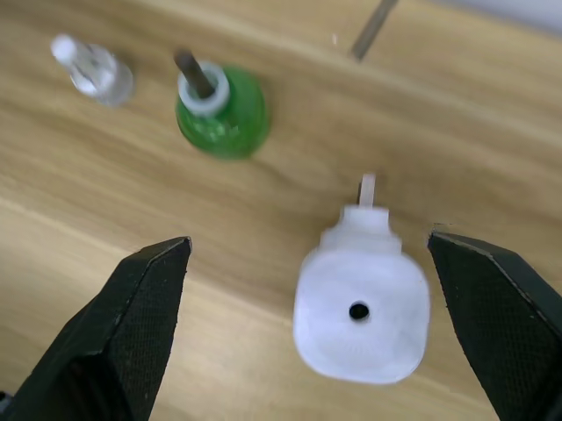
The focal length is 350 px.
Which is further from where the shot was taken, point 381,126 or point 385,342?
point 381,126

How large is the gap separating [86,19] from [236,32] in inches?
3.21

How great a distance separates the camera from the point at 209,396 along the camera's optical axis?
0.171 metres

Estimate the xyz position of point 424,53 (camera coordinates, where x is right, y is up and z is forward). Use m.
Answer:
(0.074, 0.081, 0.172)

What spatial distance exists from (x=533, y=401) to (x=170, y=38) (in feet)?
0.662

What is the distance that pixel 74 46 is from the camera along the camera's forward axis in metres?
0.162

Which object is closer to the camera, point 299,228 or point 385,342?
point 385,342

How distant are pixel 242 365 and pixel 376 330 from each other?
0.078 meters

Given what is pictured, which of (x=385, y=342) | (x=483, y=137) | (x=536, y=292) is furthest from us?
(x=483, y=137)

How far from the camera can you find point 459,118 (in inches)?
6.64

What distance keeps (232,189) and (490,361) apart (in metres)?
0.130

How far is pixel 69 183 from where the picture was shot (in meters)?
0.179

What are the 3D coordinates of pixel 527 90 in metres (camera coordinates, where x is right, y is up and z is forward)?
(0.123, 0.061, 0.167)

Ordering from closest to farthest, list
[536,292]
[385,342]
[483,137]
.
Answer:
[536,292] → [385,342] → [483,137]

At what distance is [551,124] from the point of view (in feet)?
0.543

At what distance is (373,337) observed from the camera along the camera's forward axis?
124 mm

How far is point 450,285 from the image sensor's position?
91 mm

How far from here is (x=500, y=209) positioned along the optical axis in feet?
0.539

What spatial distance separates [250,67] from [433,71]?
0.093 meters

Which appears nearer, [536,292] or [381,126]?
[536,292]

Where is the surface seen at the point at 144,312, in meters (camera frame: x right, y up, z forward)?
(-0.028, -0.020, 0.070)

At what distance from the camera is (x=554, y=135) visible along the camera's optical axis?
165 mm

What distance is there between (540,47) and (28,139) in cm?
26.9
